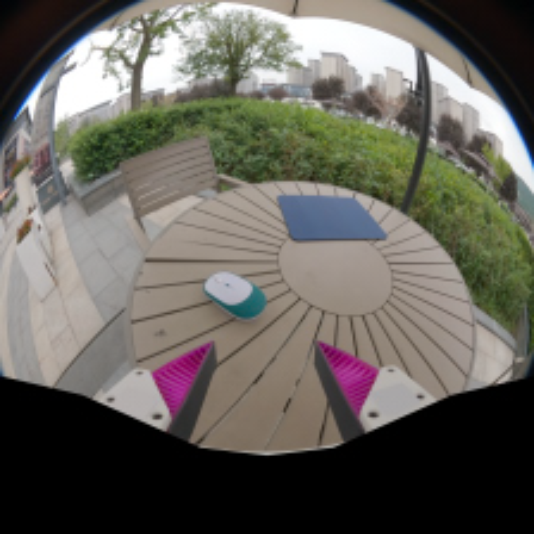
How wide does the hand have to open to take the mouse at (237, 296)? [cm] About 5.3 centimetres
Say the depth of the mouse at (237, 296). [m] About 0.289 metres
